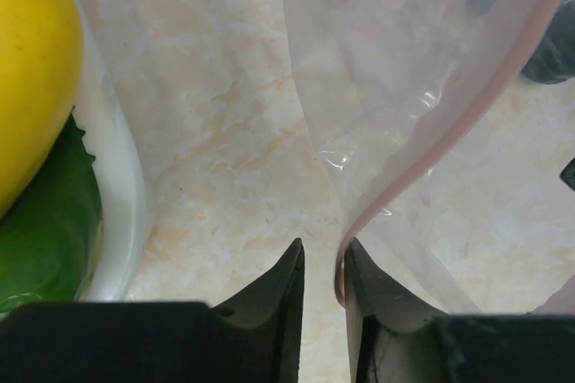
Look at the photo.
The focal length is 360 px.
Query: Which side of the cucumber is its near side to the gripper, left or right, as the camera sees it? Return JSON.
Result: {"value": "right"}
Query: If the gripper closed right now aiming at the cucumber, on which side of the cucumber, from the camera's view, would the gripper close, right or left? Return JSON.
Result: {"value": "right"}
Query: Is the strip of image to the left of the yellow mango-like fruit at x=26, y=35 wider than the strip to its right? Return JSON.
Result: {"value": "no"}
